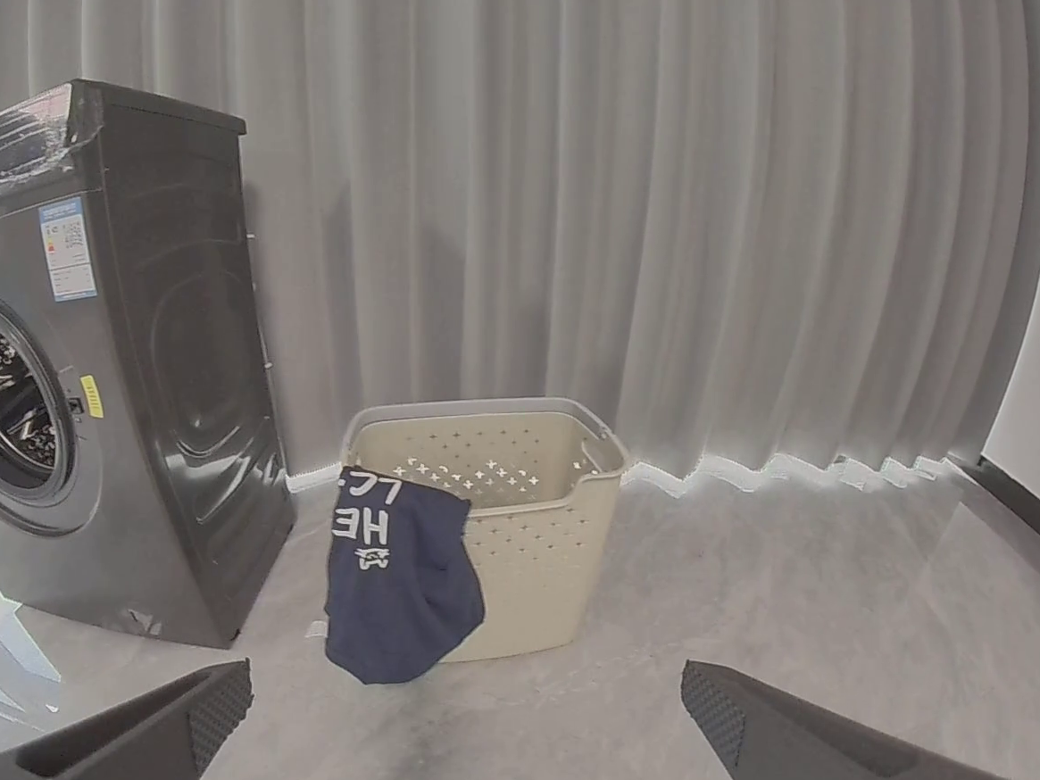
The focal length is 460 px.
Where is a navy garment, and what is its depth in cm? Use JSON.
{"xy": [403, 579], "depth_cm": 51.9}
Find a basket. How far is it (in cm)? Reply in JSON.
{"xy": [534, 465], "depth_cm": 81.9}
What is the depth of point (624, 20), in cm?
69.2
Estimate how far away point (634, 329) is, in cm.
98.1
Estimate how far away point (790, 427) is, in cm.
112.4
